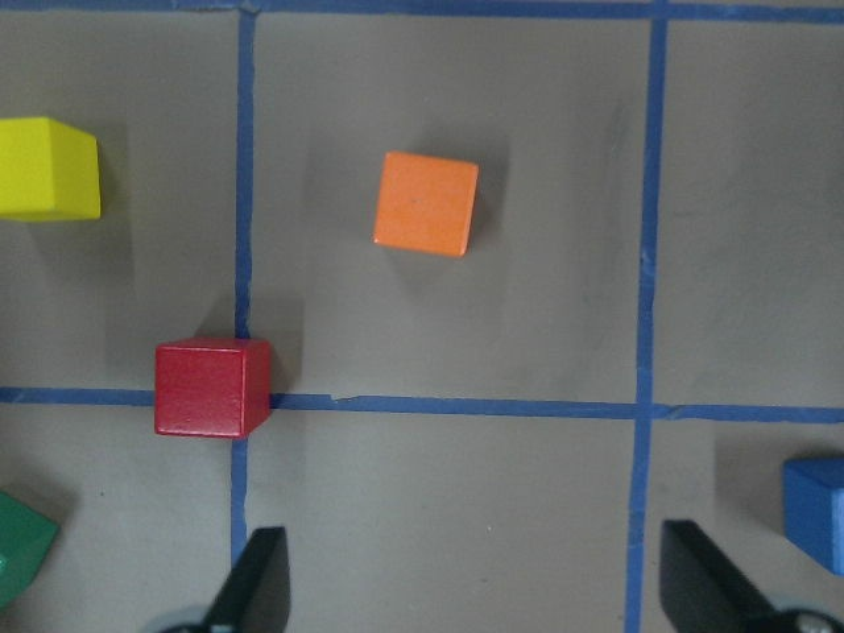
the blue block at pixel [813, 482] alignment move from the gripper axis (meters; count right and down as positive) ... (0.205, 0.055)
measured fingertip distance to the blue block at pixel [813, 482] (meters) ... 0.276
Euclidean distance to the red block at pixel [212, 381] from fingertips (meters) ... 0.207
